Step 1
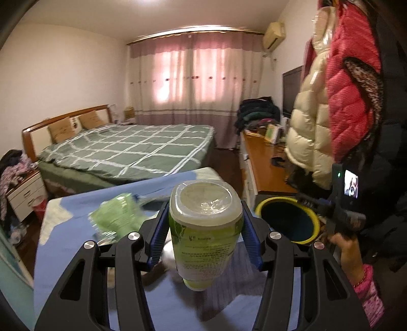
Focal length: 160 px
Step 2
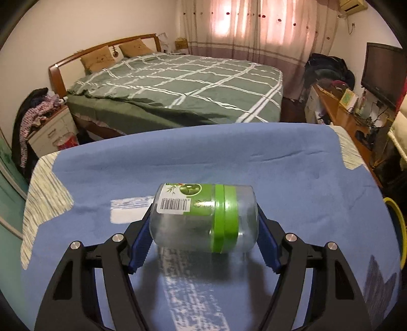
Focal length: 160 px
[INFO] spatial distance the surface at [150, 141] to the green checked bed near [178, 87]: 3 ft
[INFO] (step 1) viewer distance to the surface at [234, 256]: 1 ft
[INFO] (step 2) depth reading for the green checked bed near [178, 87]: 3 ft
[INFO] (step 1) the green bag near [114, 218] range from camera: 1 ft
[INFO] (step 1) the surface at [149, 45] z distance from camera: 8 ft
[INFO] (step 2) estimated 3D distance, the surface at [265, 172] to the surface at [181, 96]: 2 ft
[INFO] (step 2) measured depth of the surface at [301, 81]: 6 ft
